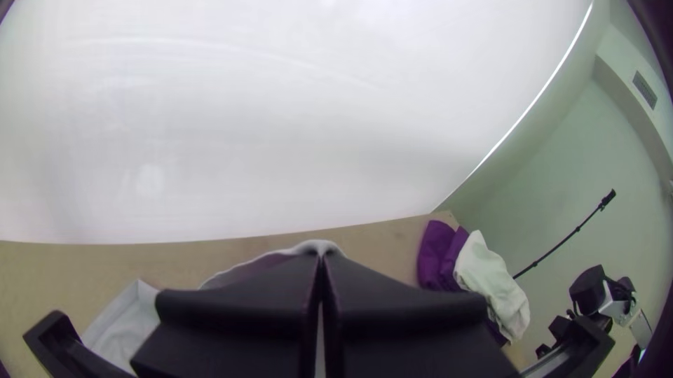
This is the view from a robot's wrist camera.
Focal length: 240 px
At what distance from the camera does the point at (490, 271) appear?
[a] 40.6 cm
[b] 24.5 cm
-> a
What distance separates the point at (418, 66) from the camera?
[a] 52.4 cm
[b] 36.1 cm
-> b
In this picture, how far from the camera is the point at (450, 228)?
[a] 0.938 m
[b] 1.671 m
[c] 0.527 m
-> c
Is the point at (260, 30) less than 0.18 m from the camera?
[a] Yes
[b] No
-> b
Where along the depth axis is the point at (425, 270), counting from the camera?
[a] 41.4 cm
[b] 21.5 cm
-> a
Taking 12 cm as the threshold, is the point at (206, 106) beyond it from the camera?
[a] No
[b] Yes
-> b
